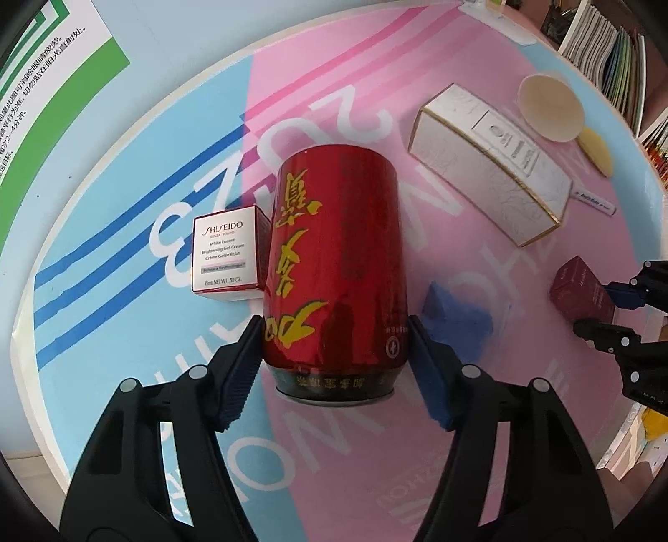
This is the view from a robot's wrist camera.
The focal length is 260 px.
**Distance of the spot at <325, 283> from the lens, in mm? Digits only.**
91

**Say the depth of the spot at <254, 190>. In mm, please. Digits only.**
180

**the depth at the spot at <344, 65>, in mm? Digits only.**
211

**distance from camera to the spot at <293, 129>, in mm? Digits only.**
192

**Estimate depth: the spot at <436, 350>. In mm, please. Digits only.**
85

**Please report the distance between the lens and the spot at <291, 111>. In mm, please. Digits only.**
197

**How far does the camera sit from the spot at <276, 312>, in mm? Digits only.**
95

